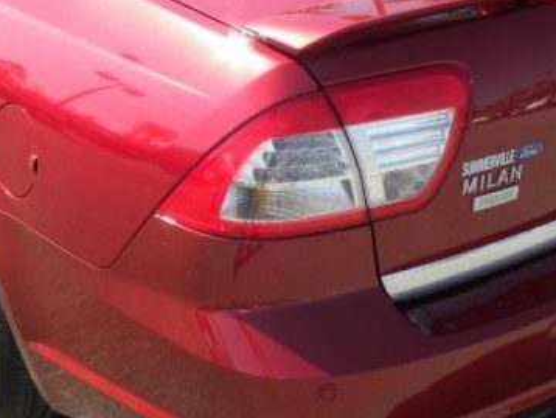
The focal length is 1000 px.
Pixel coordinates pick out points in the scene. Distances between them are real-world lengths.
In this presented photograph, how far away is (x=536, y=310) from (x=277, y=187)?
0.63 meters

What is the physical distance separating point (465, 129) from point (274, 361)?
559 millimetres

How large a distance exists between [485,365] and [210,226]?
24.0 inches

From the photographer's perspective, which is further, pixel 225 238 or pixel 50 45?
pixel 50 45

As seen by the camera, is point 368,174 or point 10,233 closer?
point 368,174

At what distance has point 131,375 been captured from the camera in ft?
6.67

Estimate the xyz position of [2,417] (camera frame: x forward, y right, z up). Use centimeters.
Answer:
(259, -71, -53)

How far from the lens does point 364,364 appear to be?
1.84m

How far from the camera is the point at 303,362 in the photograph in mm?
1808

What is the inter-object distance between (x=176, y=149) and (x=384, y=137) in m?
0.38

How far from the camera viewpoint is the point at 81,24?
212cm

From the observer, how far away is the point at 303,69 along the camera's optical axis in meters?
1.79

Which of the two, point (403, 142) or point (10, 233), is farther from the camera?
point (10, 233)

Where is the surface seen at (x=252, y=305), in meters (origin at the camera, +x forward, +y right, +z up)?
(1.82, -0.05, -0.17)

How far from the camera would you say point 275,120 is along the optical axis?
5.79 feet

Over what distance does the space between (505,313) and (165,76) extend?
0.81 m

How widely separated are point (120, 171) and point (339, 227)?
1.44 feet

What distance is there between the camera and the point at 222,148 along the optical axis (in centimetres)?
179

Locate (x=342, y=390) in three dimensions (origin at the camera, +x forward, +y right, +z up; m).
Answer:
(1.83, 0.11, -0.32)

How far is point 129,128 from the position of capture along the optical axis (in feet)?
6.29

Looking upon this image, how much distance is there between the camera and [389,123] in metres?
1.82
